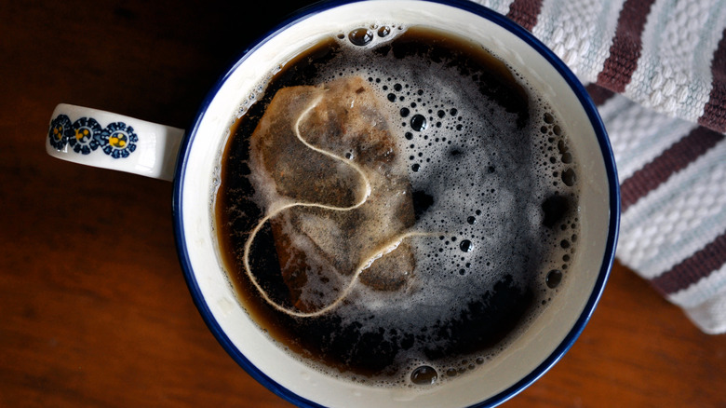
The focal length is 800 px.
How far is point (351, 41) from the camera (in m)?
0.192
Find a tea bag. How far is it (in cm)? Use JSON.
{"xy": [333, 192], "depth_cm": 19.4}
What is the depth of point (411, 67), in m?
0.193
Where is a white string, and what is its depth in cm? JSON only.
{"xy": [326, 207], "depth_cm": 19.4}
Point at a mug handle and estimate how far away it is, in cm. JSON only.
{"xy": [113, 142], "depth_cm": 16.5}
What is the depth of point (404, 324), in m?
0.197
